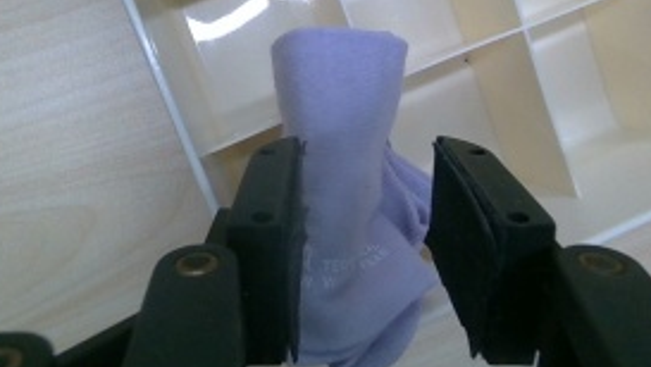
From where this photo was taken, how far away is the box wall near [132, 5]?
5.0 in.
How far is the point at [91, 289] located from the point at [554, 208]?
7.1 in.
If I'm looking through this camera, how far away is the point at [125, 215]?
8.2 in.
